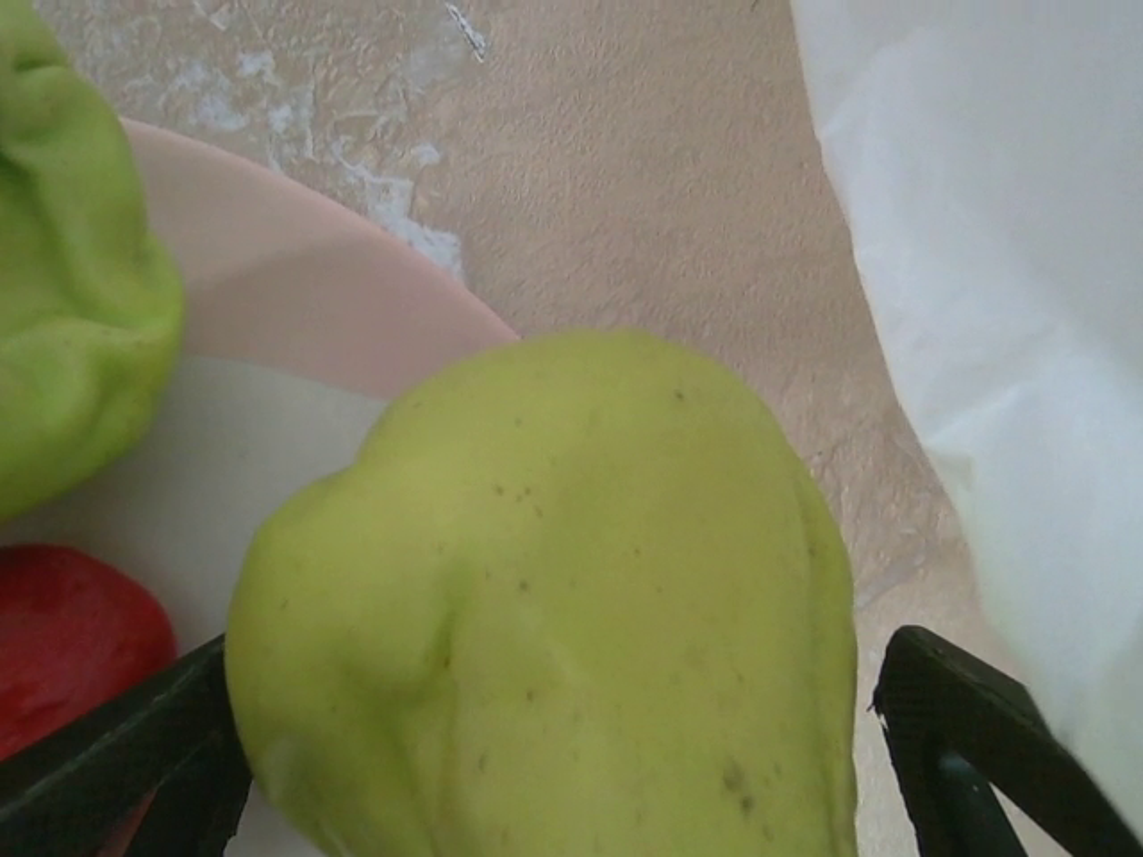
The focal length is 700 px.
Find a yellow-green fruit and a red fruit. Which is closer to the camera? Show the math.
Yellow-green fruit: at (554, 607), depth ≈ 6.3 cm
Red fruit: at (63, 643), depth ≈ 8.4 cm
Compare the depths: 6.3 < 8.4
Closer to the camera: yellow-green fruit
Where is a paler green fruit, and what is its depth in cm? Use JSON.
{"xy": [72, 268], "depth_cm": 6.9}
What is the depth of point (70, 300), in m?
0.069
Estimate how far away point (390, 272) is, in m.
0.117
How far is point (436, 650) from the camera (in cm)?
6.3
